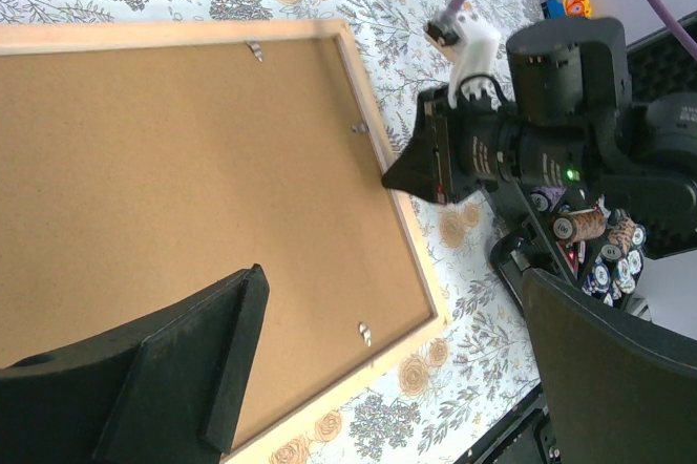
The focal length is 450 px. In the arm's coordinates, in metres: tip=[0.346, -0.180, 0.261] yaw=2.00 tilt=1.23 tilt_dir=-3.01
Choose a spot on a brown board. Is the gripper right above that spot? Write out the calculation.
Brown board: at (163, 165)
Where the gripper would land: (182, 304)
Error right in the image ≈ -0.027 m
Error up in the image ≈ 0.102 m
Image right, in the arm's axes = (cos(yaw), sin(yaw)) = (cos(2.00), sin(2.00)) = (-0.416, 0.909)
Image up, in the arm's axes = (-sin(yaw), cos(yaw)) = (-0.909, -0.416)
Move = error right * image right + error up * image up = -0.027 * (-0.416, 0.909) + 0.102 * (-0.909, -0.416) = (-0.081, -0.067) m
New position = tip + move = (0.346, -0.180) + (-0.081, -0.067) = (0.265, -0.247) m
Length of the move = sqrt((-0.081)^2 + (-0.067)^2) = 0.105 m
Lined up (within 0.02 m)? 0.105 >= 0.02, so no
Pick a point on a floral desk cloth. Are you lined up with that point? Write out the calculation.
Floral desk cloth: at (431, 405)
Where the gripper would land: (182, 304)
Error right in the image ≈ 0.258 m
Error up in the image ≈ -0.095 m
Image right, in the arm's axes = (cos(yaw), sin(yaw)) = (cos(2.00), sin(2.00)) = (-0.416, 0.909)
Image up, in the arm's axes = (-sin(yaw), cos(yaw)) = (-0.909, -0.416)
Move = error right * image right + error up * image up = 0.258 * (-0.416, 0.909) + (-0.095) * (-0.909, -0.416) = (-0.021, 0.274) m
New position = tip + move = (0.346, -0.180) + (-0.021, 0.274) = (0.325, 0.094) m
Length of the move = sqrt((-0.021)^2 + 0.274^2) = 0.275 m
Lined up (within 0.02 m)? 0.275 >= 0.02, so no
